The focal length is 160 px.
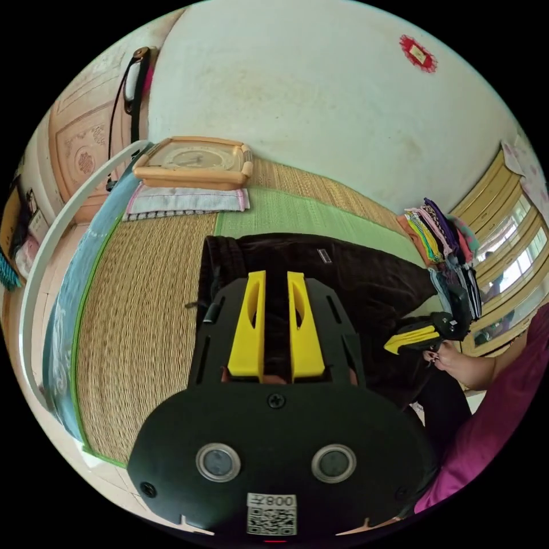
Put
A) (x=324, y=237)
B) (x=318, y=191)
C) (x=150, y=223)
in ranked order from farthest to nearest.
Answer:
(x=318, y=191)
(x=324, y=237)
(x=150, y=223)

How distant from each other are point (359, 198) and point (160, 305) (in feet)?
4.19

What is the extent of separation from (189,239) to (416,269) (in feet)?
4.05

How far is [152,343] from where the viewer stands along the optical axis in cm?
27.1

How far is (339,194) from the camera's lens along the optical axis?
883mm

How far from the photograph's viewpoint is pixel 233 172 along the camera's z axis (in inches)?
19.33

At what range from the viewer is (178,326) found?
310 mm

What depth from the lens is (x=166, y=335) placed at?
291 mm

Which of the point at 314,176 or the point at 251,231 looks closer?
the point at 251,231

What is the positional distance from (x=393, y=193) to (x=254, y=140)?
3.881 ft

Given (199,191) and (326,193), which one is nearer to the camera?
(199,191)

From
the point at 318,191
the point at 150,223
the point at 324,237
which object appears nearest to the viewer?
the point at 150,223

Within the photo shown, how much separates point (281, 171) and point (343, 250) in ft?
1.86

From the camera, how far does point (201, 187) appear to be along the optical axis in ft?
1.61

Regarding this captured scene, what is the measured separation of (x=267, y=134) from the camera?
672 mm

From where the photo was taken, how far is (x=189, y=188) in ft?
1.56

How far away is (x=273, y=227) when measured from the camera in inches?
21.27

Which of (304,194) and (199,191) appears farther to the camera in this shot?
(304,194)

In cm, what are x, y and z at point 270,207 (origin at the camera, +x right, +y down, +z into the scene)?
(-2.2, -27.9, 59.0)

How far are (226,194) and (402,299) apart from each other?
2.721ft

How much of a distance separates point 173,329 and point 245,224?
0.38 metres

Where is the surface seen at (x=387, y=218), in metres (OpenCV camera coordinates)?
(0.881, -0.490, 1.048)

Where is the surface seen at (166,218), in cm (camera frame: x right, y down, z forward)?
(-35.0, -19.4, 42.1)
